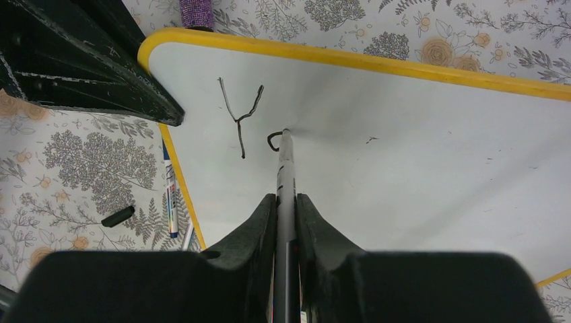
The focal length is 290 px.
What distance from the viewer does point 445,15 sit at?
1.174 ft

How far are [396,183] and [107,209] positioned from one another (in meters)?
0.36

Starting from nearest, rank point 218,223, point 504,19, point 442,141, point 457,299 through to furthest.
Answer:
point 457,299
point 442,141
point 218,223
point 504,19

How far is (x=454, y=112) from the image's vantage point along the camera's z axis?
15.2cm

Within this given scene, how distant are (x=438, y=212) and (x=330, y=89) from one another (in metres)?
0.14

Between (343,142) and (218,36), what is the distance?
0.09 meters

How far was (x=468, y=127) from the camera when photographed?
15.9 centimetres

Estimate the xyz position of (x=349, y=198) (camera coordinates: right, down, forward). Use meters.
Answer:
(0.047, 0.026, 0.225)

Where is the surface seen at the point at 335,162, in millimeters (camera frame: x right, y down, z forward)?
(32, -2, 196)

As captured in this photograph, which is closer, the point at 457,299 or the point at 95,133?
the point at 457,299

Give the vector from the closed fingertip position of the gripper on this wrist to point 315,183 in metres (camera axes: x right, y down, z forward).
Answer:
(0.021, -0.005, 0.067)

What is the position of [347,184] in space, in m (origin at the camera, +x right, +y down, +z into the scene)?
(0.043, 0.014, 0.213)

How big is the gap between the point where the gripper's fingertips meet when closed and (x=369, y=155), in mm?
69

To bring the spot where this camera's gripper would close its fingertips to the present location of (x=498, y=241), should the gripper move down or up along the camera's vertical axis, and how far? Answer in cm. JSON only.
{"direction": "down", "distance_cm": 4.6}

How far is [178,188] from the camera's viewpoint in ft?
1.23

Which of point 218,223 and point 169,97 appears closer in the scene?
point 169,97

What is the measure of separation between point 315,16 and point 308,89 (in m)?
0.26

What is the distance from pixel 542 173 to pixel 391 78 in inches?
4.74

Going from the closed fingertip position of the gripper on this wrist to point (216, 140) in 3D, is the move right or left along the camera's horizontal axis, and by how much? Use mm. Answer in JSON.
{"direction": "left", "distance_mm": 48}

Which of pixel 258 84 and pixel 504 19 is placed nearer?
pixel 258 84

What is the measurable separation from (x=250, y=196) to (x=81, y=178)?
0.28 m

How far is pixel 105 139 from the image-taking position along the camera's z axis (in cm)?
37.9

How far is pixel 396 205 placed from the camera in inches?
8.78

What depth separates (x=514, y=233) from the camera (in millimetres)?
229

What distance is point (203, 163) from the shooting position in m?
0.22

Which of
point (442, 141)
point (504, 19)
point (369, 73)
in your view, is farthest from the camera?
point (504, 19)

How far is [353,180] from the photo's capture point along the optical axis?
0.21m
